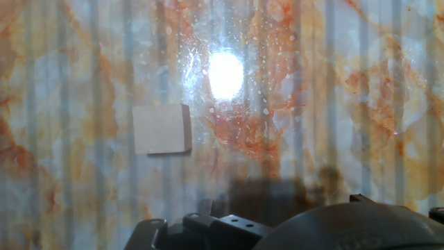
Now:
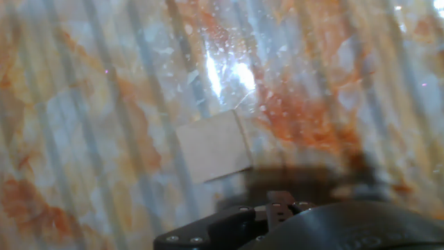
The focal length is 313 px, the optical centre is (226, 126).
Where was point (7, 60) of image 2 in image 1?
[13, 15]
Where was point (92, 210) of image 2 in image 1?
[51, 156]
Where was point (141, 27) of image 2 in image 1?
[131, 18]
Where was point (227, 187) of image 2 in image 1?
[166, 166]
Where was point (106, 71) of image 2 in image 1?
[92, 46]
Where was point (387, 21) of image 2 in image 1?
[326, 68]
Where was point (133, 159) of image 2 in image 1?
[95, 123]
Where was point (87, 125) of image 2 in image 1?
[65, 86]
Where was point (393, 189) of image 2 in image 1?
[296, 201]
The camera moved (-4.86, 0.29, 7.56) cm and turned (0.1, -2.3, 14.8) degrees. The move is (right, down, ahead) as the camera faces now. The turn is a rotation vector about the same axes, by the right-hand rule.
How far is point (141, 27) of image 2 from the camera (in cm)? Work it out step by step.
In image 1: (131, 18)
Lens distortion: small
Corrected for the turn = (131, 18) rotated by (-0.1, 2.3, -14.8) degrees = (121, 46)
Shift in x = 121 - 141 = -20 px
Pixels from centre = 121 - 226 = -105 px
Depth = (focal length * move right - pixels from centre * move ahead) / shift = (313 * (-4.86) - (-105) * 7.56) / (-20) = (-1521.18 - (-793.8)) / (-20) = -727.38 / (-20) = 36.4 cm
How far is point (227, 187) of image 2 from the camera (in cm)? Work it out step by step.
In image 1: (166, 166)
Lens distortion: small
Corrected for the turn = (166, 166) rotated by (-0.1, 2.3, -14.8) degrees = (191, 179)
Shift in x = 191 - 227 = -36 px
Pixels from centre = 191 - 226 = -35 px
Depth = (focal length * move right - pixels from centre * move ahead) / shift = (313 * (-4.86) - (-35) * 7.56) / (-36) = (-1521.18 - (-264.6)) / (-36) = -1256.58 / (-36) = 34.9 cm
